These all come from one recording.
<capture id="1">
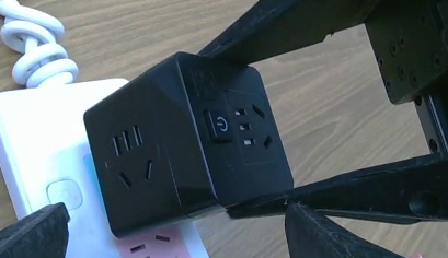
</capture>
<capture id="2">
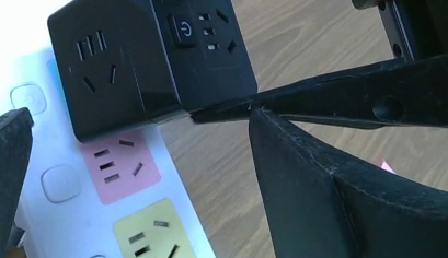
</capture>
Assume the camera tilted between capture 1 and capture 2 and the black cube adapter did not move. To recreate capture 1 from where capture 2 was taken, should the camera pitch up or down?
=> up
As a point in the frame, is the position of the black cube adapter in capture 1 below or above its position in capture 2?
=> below
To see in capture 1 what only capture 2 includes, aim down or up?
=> down
